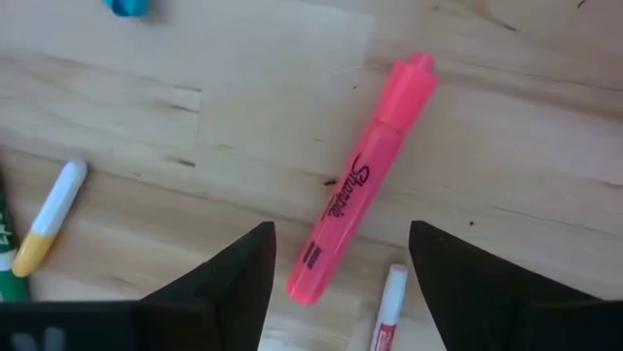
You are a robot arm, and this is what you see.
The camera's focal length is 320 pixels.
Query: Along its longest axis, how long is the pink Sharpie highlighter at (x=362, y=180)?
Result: 4.8 inches
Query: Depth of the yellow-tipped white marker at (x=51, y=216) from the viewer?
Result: 6.8 inches
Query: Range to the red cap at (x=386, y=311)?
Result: 6.2 inches
